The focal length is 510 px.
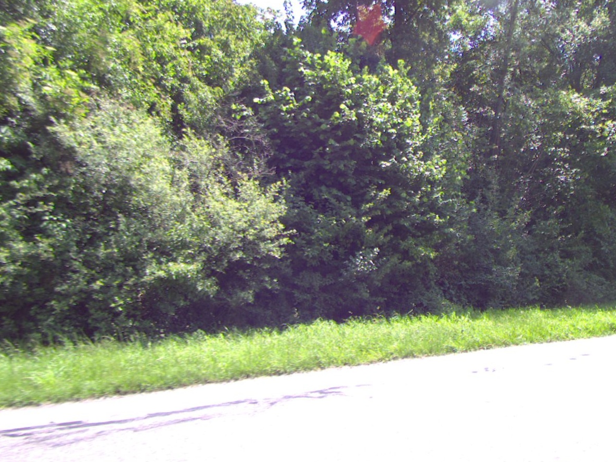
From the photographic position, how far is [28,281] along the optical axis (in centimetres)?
759

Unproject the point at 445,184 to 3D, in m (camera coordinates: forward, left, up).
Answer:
(12.13, -3.22, 1.04)

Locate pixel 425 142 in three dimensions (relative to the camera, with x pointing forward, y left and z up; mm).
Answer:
(13297, -3028, 2192)

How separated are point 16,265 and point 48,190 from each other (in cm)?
119

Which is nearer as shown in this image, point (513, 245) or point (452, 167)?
point (452, 167)

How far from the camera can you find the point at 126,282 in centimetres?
845

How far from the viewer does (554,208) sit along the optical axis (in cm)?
1496

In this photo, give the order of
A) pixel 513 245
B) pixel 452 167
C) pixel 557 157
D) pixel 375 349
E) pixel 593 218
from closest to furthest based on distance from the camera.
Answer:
1. pixel 375 349
2. pixel 452 167
3. pixel 513 245
4. pixel 593 218
5. pixel 557 157

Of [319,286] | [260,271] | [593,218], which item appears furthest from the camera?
[593,218]

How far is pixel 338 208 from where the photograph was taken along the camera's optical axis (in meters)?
11.4

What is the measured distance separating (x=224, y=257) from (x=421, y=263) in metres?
5.25

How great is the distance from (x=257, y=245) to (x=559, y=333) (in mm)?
5948

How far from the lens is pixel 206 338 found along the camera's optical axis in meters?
8.34

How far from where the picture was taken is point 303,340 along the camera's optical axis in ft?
25.2

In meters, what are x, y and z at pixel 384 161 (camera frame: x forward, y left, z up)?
(11.79, -1.75, 1.52)

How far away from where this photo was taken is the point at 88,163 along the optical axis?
7840 millimetres

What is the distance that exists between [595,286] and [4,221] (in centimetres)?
1652

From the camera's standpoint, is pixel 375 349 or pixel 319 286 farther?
pixel 319 286

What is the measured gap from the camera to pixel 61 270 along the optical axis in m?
7.65

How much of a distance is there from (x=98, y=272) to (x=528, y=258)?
11807mm

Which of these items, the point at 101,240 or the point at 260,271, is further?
the point at 260,271

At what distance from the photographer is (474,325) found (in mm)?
9256

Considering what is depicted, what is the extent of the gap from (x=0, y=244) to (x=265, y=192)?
15.9 ft
